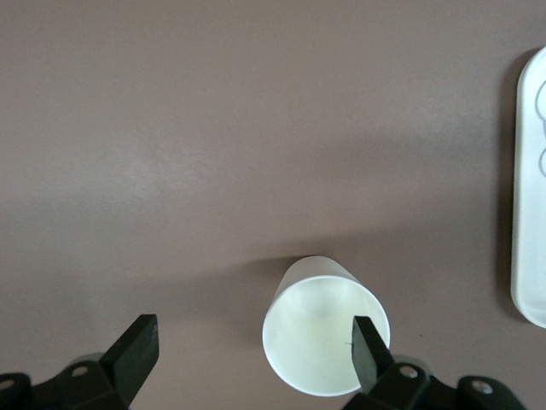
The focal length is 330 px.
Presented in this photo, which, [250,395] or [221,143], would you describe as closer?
[221,143]

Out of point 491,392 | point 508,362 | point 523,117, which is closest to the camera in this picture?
point 491,392

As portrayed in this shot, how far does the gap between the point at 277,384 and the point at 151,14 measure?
326 mm

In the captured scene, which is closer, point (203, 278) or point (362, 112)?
point (362, 112)

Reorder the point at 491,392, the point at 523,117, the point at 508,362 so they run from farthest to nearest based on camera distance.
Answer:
1. the point at 508,362
2. the point at 523,117
3. the point at 491,392

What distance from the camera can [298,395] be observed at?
0.966ft

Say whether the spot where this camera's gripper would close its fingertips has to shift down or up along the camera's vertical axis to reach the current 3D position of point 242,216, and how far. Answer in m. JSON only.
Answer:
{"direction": "up", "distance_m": 0.056}

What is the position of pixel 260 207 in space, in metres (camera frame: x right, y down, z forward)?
(-0.012, -0.001, 0.273)

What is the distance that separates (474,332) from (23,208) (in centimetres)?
40.0

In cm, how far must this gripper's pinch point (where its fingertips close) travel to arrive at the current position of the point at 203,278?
12.9

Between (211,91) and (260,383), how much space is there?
254mm

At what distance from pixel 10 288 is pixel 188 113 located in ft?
0.732

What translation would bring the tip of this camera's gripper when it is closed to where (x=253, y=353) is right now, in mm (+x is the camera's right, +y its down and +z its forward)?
(-9, 65, 126)

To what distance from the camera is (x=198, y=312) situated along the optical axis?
0.943 ft

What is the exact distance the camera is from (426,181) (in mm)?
265

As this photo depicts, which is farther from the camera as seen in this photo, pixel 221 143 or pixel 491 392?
pixel 221 143

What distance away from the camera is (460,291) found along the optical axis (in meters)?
0.275

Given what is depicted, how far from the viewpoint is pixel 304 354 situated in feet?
0.766

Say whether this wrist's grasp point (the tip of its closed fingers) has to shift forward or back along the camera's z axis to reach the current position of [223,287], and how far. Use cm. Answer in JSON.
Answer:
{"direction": "forward", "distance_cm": 11.9}

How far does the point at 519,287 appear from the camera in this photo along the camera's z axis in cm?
26.1

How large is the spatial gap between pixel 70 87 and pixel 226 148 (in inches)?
5.37

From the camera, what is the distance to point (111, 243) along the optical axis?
11.11 inches

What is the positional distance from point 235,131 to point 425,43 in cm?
16.1

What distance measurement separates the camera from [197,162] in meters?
0.270

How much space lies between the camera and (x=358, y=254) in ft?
0.901

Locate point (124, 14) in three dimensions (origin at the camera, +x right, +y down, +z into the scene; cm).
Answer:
(-11.8, -15.2, 25.7)

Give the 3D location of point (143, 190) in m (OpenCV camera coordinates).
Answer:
(-0.110, -0.015, 0.275)
